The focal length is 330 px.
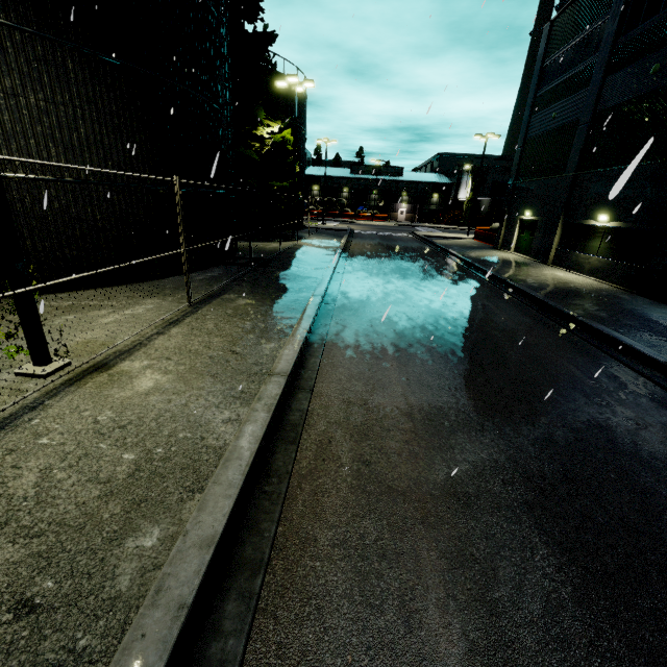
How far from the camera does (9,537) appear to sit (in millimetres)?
3105

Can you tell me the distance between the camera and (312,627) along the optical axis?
8.07 ft

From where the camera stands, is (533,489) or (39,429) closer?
(533,489)

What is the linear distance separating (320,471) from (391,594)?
143 cm

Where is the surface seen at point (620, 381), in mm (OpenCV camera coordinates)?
(5613, 947, 6520)

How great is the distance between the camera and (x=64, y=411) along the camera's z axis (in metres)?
4.54

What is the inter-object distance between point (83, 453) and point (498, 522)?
4744 millimetres

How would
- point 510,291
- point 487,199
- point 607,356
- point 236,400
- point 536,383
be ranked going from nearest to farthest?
point 236,400, point 536,383, point 607,356, point 510,291, point 487,199

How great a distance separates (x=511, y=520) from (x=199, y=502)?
3097 millimetres

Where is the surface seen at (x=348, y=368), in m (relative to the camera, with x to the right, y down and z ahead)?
(0.29, 0.67, 6.38)

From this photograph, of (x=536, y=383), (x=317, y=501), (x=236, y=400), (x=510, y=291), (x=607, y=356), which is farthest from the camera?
(x=510, y=291)

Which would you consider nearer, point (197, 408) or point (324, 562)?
point (324, 562)

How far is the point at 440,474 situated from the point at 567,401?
3.28 meters

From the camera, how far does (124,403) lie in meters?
4.90

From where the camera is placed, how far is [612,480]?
403 cm

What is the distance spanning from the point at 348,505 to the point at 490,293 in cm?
1174

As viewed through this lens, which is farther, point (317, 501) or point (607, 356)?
point (607, 356)

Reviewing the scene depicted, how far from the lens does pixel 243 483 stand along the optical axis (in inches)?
131

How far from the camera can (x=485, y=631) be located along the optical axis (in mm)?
2506

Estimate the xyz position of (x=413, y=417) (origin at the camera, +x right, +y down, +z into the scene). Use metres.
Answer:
(1.20, 1.26, 5.01)

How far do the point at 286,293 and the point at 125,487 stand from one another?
8514 mm

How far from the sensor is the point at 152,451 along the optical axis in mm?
4238

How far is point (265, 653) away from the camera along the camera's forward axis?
230cm
